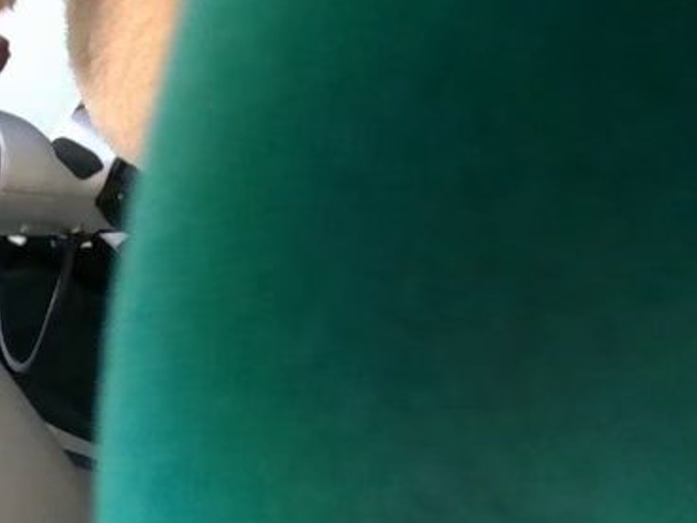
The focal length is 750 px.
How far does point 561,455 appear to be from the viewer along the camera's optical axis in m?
0.055

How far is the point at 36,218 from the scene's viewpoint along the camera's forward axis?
38.7 centimetres

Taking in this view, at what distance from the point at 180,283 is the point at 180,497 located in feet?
0.052

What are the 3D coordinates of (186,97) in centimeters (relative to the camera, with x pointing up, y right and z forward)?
(1.1, -1.1, 4.9)

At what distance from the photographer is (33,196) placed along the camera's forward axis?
372mm

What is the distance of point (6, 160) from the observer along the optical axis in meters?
0.349

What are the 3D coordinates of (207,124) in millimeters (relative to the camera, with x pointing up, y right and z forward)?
(9, -9, 49)

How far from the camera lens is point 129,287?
0.172 feet

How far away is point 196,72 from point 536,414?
33 millimetres

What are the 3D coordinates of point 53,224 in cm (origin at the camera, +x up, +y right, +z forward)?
(2.1, -16.4, 40.4)

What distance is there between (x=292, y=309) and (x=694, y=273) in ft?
0.088

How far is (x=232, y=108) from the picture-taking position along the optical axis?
4.9cm

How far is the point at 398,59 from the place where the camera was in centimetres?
4.8

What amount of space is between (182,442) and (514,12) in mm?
36

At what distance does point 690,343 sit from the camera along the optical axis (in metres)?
0.053

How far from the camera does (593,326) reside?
0.053 m
